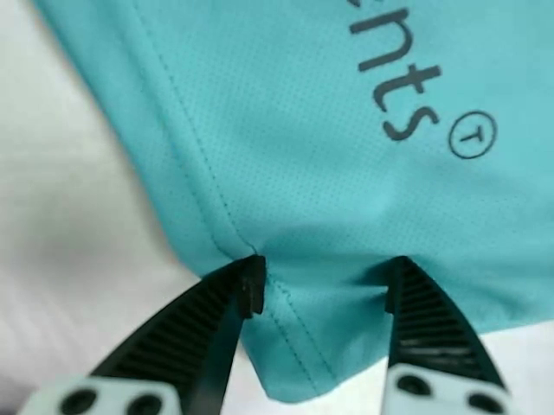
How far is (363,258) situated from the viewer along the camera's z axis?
120 millimetres

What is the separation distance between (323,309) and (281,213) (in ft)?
0.12

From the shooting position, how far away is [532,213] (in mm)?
114

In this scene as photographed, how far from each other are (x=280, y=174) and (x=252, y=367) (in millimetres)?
78

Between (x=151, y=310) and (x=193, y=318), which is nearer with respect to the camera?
(x=193, y=318)

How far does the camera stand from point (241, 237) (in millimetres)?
120

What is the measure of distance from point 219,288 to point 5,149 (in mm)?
67

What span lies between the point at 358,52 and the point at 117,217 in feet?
0.27

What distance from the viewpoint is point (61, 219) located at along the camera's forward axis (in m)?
0.11

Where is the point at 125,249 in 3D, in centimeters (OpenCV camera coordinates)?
(-4.5, 1.2, 11.5)

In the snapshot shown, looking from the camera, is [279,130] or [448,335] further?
[279,130]

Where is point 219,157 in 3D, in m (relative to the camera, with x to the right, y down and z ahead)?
(-0.016, -0.014, 0.111)

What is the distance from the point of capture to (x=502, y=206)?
0.369 feet

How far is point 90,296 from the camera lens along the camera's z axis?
0.12 m

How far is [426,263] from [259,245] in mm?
52

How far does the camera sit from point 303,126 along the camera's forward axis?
0.11 m

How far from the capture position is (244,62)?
10.3cm

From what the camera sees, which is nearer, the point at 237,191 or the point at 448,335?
the point at 448,335

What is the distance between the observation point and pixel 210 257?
0.12 m

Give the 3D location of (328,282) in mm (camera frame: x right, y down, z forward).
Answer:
(16, 23, 124)

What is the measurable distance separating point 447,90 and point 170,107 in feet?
0.24
